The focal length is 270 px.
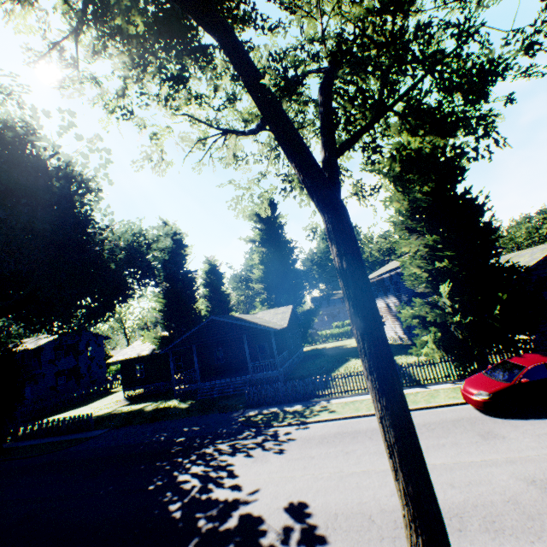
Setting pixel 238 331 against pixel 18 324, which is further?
pixel 18 324

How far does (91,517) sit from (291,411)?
928 centimetres

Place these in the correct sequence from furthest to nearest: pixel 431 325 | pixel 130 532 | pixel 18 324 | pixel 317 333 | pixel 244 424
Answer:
pixel 317 333 → pixel 18 324 → pixel 431 325 → pixel 244 424 → pixel 130 532

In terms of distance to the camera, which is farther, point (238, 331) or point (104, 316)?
point (104, 316)

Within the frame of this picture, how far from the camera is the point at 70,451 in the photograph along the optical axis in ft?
53.1

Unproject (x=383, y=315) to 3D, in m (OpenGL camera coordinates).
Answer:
(13.73, -5.29, -34.19)

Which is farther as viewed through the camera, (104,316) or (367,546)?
(104,316)

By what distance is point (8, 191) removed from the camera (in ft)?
69.7

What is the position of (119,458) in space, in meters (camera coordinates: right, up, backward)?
(-7.66, -9.19, -13.59)

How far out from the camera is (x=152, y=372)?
31.2 meters

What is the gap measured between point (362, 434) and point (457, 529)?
525 cm

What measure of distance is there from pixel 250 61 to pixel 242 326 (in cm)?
2157

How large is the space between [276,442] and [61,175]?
23.8m

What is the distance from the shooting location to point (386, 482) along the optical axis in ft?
25.5

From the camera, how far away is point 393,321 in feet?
105

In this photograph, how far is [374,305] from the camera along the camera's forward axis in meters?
3.78

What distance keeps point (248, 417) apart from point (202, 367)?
15806 mm

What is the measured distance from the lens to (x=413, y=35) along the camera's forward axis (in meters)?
3.89

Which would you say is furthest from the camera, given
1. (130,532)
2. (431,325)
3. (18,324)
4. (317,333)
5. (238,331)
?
(317,333)

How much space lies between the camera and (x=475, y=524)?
5.84 meters

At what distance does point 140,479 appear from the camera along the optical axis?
1096 cm

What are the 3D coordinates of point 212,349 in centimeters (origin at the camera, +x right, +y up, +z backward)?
(-668, -827, -2989)

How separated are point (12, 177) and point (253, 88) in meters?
24.7
